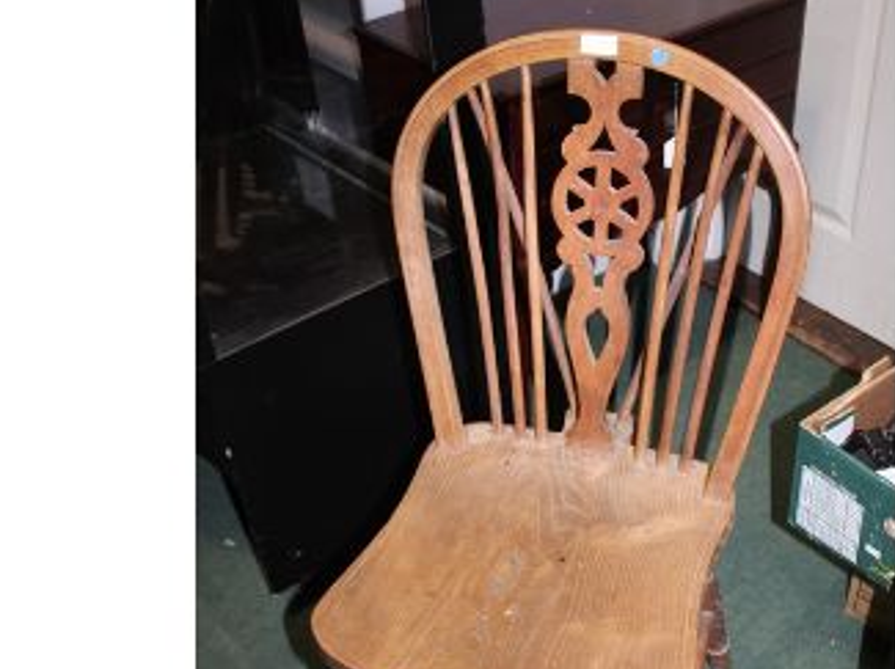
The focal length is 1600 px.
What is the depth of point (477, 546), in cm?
166.4
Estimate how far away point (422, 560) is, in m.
1.65
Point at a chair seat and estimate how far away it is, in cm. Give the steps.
Location: (532, 587)
Edge pixels: (318, 609), (709, 571)
Apparent size = sqrt((709 - 318)^2 + (609 - 571)^2) = 393 px
Real size: about 39.4 cm
Distance = focal length * real size / apparent size = 1600 * 39.4 / 393 = 160.4 cm
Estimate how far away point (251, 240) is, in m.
2.07
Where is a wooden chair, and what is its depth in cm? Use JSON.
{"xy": [601, 485], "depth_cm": 172.5}
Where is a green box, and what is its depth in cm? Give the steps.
Location: (849, 483)
Edge pixels: (857, 571), (866, 370)
Apparent size = sqrt((866 - 857)^2 + (571 - 370)^2) = 201 px
Real size: about 24.7 cm
Distance = focal length * real size / apparent size = 1600 * 24.7 / 201 = 196.6 cm
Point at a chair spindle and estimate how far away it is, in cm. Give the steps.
Location: (477, 271)
Edge pixels: (453, 108), (499, 428)
Apparent size = sqrt((499 - 453)^2 + (428 - 108)^2) = 323 px
Real size: about 33.9 cm
Distance = focal length * real size / apparent size = 1600 * 33.9 / 323 = 167.9 cm
